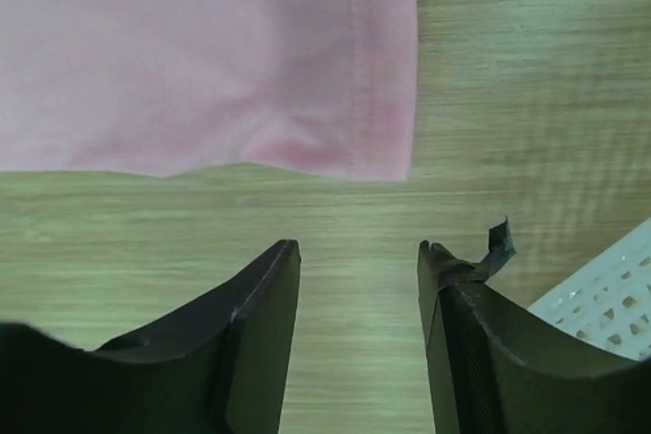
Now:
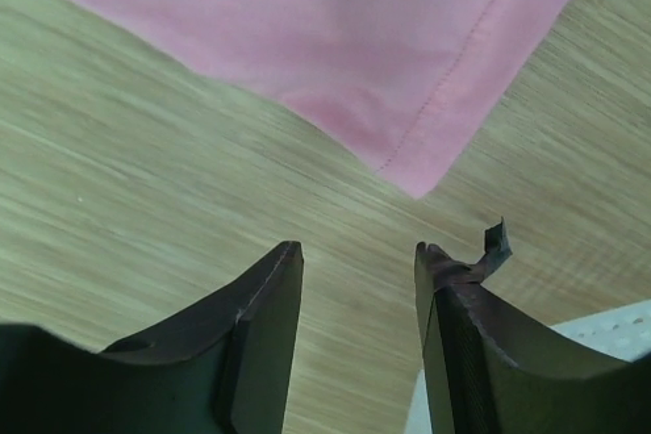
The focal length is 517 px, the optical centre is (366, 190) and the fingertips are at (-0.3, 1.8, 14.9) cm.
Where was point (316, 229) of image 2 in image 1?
[342, 243]
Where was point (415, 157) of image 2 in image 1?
[372, 149]
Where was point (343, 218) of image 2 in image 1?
[361, 224]
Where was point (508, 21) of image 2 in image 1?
out of view
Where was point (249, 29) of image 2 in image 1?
[179, 121]
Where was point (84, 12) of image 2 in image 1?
[75, 172]
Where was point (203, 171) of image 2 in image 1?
[231, 241]
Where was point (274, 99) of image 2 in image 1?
[237, 161]
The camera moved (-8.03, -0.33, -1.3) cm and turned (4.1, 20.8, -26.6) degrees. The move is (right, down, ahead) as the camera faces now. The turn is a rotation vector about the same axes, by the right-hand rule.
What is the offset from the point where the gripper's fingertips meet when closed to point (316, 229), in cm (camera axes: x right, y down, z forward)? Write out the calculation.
Match in image 1: (342, 243)
Lens distortion: small
Without the rotation = (342, 243) rotated by (-4.1, -20.8, 26.6) degrees = (114, 222)
Parallax in x = 114 - 316 = -202 px
Pixels from centre = 114 - 366 = -252 px
Depth = (focal length × move right - pixels from centre × move ahead) / parallax = (517 × (-8.03) - (-252) × (-1.3)) / (-202) = (-4151.51 - 327.6) / (-202) = -4479.11 / (-202) = 22.2 cm
Right of the camera = (x - centre x) × depth / focal length = (316 - 366) × 22.2 / 517 = -2.1 cm
Down from the camera = (y - centre y) × depth / focal length = (229 - 190) × 22.2 / 517 = 1.7 cm
Offset = (right, down, depth) - fingertips = (-2.1, 1.7, 22.2) - (-0.3, 1.8, 14.9) = (-1.8, -0.1, 7.3) cm
Between the fingers? no
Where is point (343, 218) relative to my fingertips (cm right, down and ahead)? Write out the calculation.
Match in image 1: (361, 224)
Lens distortion: small
Without the rotation = (361, 224) rotated by (-4.1, -20.8, 26.6) degrees = (145, 212)
Parallax in x = 145 - 343 = -198 px
Pixels from centre = 145 - 366 = -221 px
Depth = (focal length × move right - pixels from centre × move ahead) / parallax = (517 × (-8.03) - (-221) × (-1.3)) / (-198) = (-4151.51 - 287.3) / (-198) = -4438.81 / (-198) = 22.4 cm
Right of the camera = (x - centre x) × depth / focal length = (343 - 366) × 22.4 / 517 = -1.0 cm
Down from the camera = (y - centre y) × depth / focal length = (218 - 190) × 22.4 / 517 = 1.2 cm
Offset = (right, down, depth) - fingertips = (-1.0, 1.2, 22.4) - (-0.3, 1.8, 14.9) = (-0.7, -0.6, 7.5) cm
Between the fingers? no
